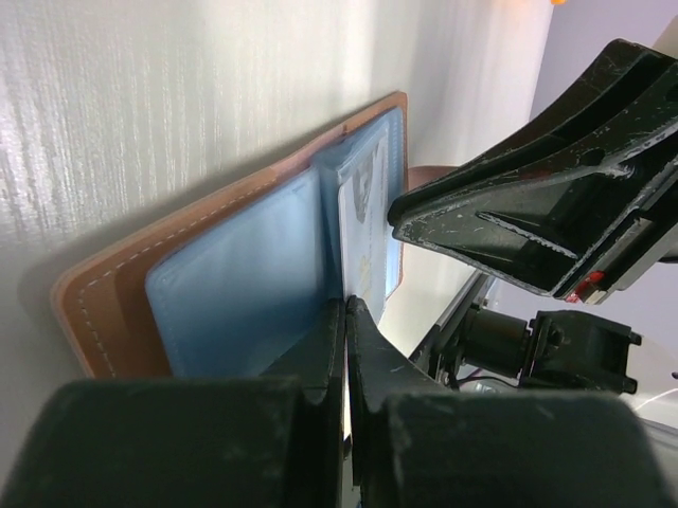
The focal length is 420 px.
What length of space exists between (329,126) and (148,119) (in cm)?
6.9

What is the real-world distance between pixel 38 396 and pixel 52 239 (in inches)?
1.17

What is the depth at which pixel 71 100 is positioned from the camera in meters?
0.07

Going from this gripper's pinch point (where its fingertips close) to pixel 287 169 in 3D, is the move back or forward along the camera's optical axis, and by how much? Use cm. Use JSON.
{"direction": "back", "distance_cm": 3.0}

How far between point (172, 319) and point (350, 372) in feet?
0.13

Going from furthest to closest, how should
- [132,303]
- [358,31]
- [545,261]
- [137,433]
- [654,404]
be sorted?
[654,404] > [545,261] > [358,31] > [132,303] > [137,433]

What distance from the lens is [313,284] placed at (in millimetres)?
134

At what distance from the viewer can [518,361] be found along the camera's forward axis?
405 millimetres

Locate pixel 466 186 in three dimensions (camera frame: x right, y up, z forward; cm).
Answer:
(5.2, 2.9, 17.7)

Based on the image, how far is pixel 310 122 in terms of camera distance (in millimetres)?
130

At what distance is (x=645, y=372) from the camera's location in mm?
354

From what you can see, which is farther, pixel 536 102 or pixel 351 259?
pixel 536 102

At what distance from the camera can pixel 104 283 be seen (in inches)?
2.97

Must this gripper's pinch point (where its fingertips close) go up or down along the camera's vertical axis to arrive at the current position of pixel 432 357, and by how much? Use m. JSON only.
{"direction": "down", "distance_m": 0.073}

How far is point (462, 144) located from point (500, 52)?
100mm

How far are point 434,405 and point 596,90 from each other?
0.622ft

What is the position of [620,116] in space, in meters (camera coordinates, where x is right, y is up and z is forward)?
(0.106, 0.053, 0.157)

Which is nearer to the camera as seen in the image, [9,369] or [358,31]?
[9,369]

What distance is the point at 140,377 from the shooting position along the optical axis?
0.09 meters

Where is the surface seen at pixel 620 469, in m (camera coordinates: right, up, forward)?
(0.020, -0.015, 0.029)

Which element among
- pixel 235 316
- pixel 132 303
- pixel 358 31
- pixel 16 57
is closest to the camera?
pixel 16 57

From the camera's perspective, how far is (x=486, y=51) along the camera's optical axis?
0.964 feet

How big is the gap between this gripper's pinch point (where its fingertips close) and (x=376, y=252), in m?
0.04

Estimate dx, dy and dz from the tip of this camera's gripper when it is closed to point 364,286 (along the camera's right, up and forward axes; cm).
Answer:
(0.7, 0.6, 1.8)

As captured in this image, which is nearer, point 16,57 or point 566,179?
point 16,57

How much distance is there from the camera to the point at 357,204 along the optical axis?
145 millimetres

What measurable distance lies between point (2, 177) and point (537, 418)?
78mm
